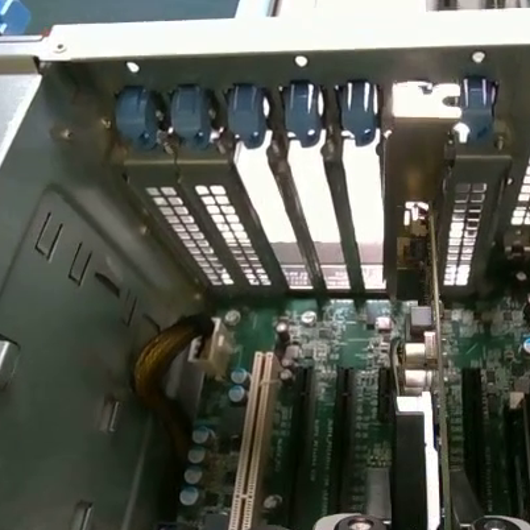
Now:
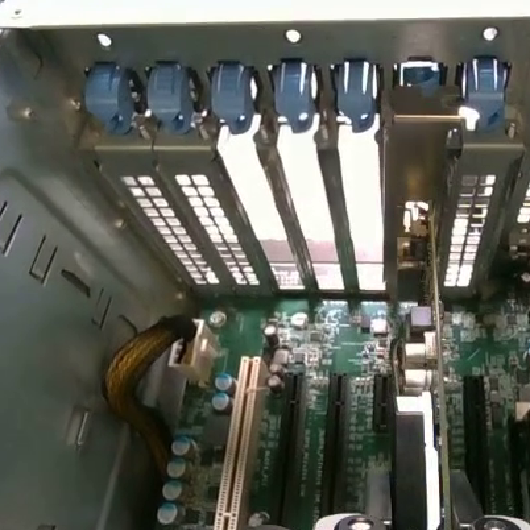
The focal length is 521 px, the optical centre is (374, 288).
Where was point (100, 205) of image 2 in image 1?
[127, 213]
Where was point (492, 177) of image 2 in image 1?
[484, 185]
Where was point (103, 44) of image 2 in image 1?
[132, 70]
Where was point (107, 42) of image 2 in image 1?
[135, 69]
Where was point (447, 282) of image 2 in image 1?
[446, 281]
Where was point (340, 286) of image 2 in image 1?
[347, 286]
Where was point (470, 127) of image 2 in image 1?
[462, 139]
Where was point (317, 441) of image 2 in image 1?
[326, 429]
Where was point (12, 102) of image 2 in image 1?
[54, 125]
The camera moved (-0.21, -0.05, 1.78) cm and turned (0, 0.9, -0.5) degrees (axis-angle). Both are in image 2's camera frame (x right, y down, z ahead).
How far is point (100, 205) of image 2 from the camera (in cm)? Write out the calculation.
In image 1: (127, 213)
Lens distortion: small
With the camera's turn undone = (127, 213) rotated by (0, -0.9, 0.5) degrees = (118, 210)
Shift in x = 118 - 100 = 18 px
Pixels from centre = 118 - 374 = -256 px
Depth = (focal length * move right - pixels from centre * move ahead) / shift = (521 * (-0.21) - (-256) * 1.78) / 18 = (-109.41 - (-455.68)) / 18 = 346.27 / 18 = 19.2 cm
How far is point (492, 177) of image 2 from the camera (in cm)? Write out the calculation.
In image 1: (484, 185)
Lens distortion: small
With the camera's turn undone = (484, 185) rotated by (0, -0.9, 0.5) degrees = (476, 186)
Shift in x = 476 - 492 = -16 px
Pixels from centre = 476 - 374 = 102 px
Depth = (focal length * move right - pixels from centre * move ahead) / shift = (521 * (-0.21) - 102 * 1.78) / (-16) = (-109.41 - 181.56) / (-16) = -290.97 / (-16) = 18.2 cm
